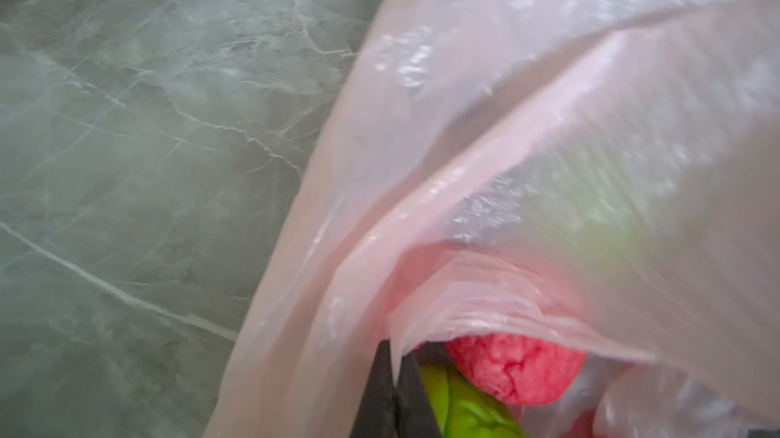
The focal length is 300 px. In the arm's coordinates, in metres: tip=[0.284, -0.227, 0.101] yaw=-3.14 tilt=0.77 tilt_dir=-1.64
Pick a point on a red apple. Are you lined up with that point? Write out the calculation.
Red apple: pixel (519, 371)
Where the gripper would land if it went straight down: (382, 326)
Offset right in the picture: about 0.062 m
Offset up in the picture: about -0.014 m
Picture right, in the arm's axes = (cos(yaw), sin(yaw)) = (cos(-3.14), sin(-3.14)) = (-1.000, -0.002)
Picture up, in the arm's axes = (-sin(yaw), cos(yaw)) = (0.002, -1.000)
Move = offset right * picture right + offset up * picture up = 0.062 * (-1.000, -0.002) + (-0.014) * (0.002, -1.000) = (-0.062, 0.014) m
New position = tip + move = (0.284, -0.227) + (-0.062, 0.014) = (0.222, -0.213) m
Length of the move = sqrt((-0.062)^2 + 0.014^2) = 0.064 m
Lined up (within 0.02 m)? 0.064 >= 0.02, so no
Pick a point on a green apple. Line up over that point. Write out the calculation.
Green apple: pixel (471, 418)
Where the gripper would land if it went straight down: (382, 326)
Offset right in the picture: about 0.038 m
Offset up in the picture: about -0.031 m
Picture right, in the arm's axes = (cos(yaw), sin(yaw)) = (cos(-3.14), sin(-3.14)) = (-1.000, -0.002)
Picture up, in the arm's axes = (-sin(yaw), cos(yaw)) = (0.002, -1.000)
Move = offset right * picture right + offset up * picture up = 0.038 * (-1.000, -0.002) + (-0.031) * (0.002, -1.000) = (-0.038, 0.031) m
New position = tip + move = (0.284, -0.227) + (-0.038, 0.031) = (0.246, -0.196) m
Length of the move = sqrt((-0.038)^2 + 0.031^2) = 0.049 m
Lined up before the move (within 0.02 m)? 0.049 >= 0.02, so no
